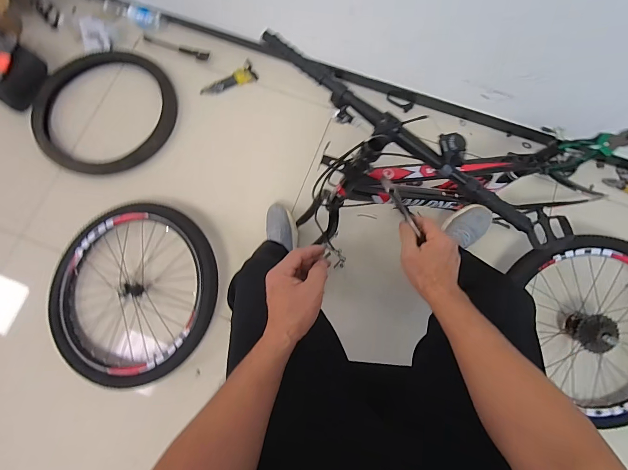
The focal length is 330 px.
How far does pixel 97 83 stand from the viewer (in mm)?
1209

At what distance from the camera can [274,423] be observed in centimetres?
49.6

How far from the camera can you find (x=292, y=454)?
483 millimetres

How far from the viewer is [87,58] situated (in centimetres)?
121.8

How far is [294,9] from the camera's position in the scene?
3.293 ft

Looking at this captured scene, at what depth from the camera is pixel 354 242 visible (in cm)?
108.2

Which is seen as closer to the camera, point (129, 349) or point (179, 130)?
point (129, 349)

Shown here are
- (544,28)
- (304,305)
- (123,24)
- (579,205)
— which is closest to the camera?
(304,305)

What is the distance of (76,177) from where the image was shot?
112.4cm

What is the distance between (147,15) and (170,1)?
105mm

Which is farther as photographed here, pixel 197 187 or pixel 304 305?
pixel 197 187

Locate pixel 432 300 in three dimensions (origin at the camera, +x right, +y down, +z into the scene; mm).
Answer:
(169, 94, 470)

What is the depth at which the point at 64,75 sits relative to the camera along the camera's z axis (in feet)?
3.914

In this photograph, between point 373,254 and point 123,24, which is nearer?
point 373,254

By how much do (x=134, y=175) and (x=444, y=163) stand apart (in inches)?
42.23

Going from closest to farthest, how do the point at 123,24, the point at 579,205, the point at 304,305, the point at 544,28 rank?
the point at 304,305, the point at 544,28, the point at 579,205, the point at 123,24

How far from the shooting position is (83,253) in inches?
41.04

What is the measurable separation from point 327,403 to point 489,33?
1.058m

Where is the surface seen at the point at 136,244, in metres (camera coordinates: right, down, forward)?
(-0.551, 0.031, 1.021)

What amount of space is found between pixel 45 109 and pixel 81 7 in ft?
1.395

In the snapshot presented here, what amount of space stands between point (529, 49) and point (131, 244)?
1315 millimetres

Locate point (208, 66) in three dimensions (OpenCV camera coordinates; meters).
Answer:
(-0.385, -0.615, 1.201)

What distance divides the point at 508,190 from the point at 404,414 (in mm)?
982
